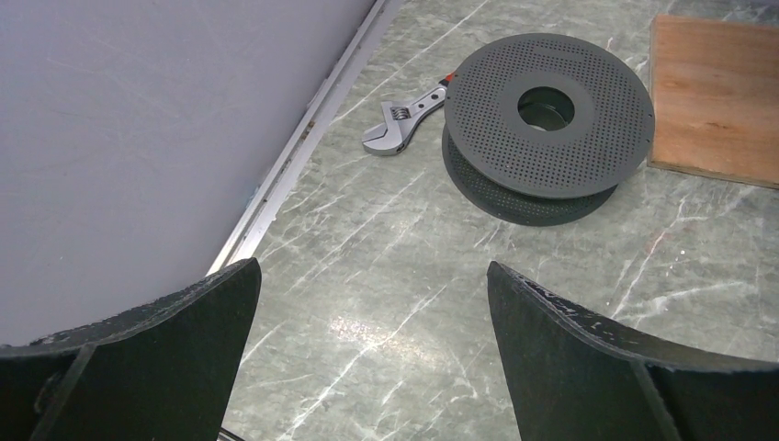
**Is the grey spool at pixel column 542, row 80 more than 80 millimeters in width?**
Yep.

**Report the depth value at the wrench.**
450 millimeters.

